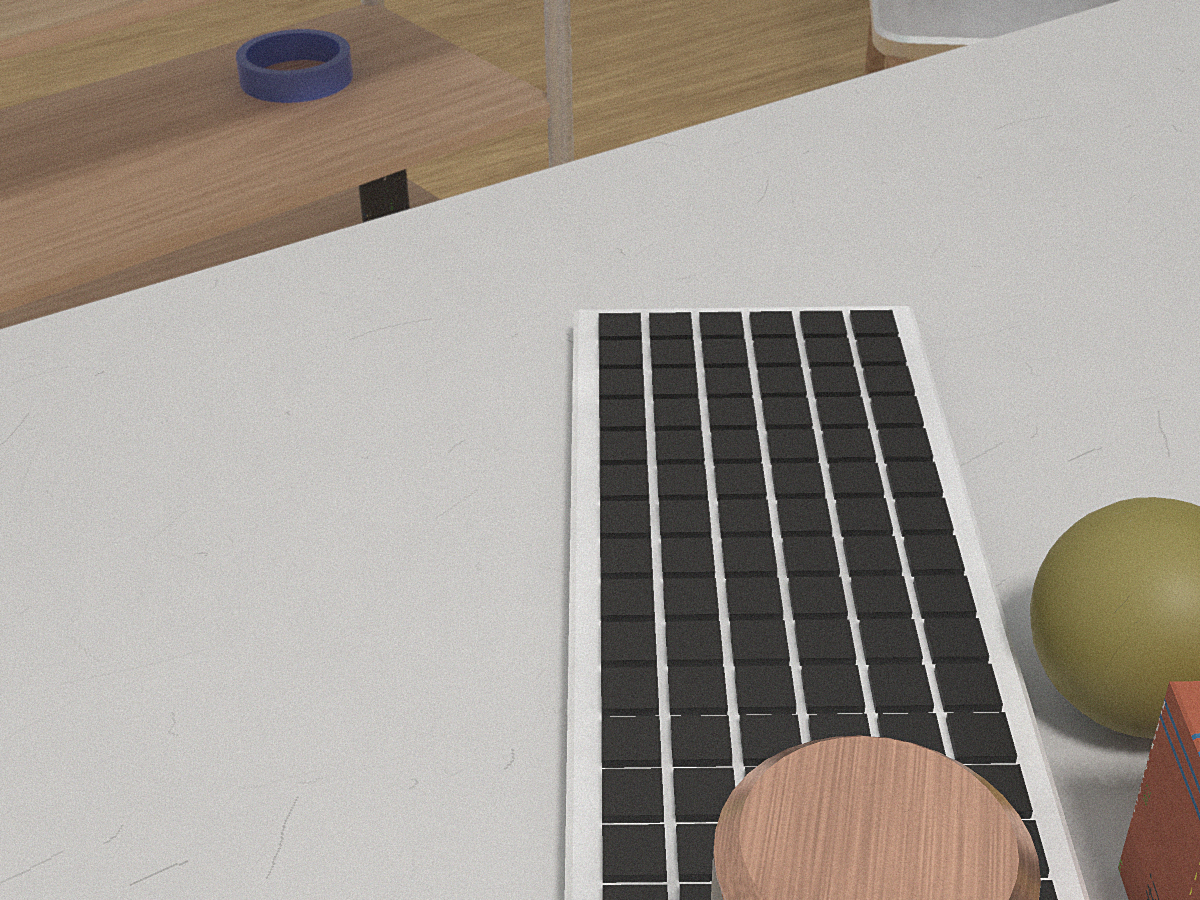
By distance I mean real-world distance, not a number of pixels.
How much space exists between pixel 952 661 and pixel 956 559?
0.142 feet

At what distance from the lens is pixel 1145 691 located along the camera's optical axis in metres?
0.43

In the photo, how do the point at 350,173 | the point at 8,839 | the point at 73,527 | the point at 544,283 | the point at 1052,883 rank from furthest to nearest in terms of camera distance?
the point at 350,173
the point at 544,283
the point at 73,527
the point at 8,839
the point at 1052,883

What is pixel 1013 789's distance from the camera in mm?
426

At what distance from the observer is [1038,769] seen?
1.427ft

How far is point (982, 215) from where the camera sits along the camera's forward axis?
708 millimetres

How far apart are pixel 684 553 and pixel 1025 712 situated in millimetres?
113

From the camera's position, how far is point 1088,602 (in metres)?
0.43

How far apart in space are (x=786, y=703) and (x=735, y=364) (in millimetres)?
170

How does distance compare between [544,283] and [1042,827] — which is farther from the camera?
[544,283]

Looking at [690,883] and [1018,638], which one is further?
[1018,638]

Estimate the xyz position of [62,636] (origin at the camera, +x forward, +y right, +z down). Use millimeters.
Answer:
(501, -165, 57)

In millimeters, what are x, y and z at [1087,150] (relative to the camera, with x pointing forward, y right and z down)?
(757, 226, -139)

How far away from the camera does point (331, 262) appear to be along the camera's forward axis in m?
0.68

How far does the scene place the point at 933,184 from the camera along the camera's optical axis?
73.2 cm

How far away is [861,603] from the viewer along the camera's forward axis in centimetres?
48.4

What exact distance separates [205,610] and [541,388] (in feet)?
0.52
